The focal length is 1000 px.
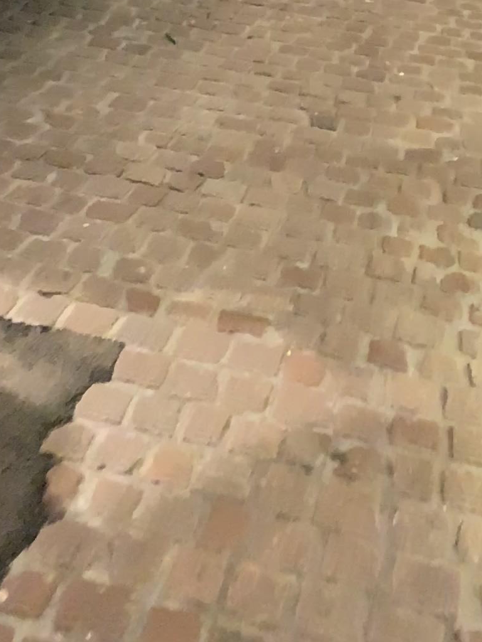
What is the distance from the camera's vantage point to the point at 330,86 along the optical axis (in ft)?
10.3

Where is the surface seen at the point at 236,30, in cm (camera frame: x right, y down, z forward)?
(-2, -103, 346)

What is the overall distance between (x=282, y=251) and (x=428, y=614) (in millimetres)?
998

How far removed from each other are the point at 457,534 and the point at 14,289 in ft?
3.32

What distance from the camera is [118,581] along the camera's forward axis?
151cm

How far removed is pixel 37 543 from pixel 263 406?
0.51 meters

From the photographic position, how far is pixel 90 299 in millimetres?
2083

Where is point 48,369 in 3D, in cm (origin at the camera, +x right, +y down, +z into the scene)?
(-37, 9, 188)

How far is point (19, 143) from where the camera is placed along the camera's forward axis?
2.62 m

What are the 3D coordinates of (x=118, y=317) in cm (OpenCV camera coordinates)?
(-25, -1, 204)

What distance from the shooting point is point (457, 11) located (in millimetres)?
3856

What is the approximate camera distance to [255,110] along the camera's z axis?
2.94 m

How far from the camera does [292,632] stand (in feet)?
4.84

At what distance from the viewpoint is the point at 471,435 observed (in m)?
1.87

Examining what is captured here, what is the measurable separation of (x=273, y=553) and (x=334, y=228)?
103 centimetres

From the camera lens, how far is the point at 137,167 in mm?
2580
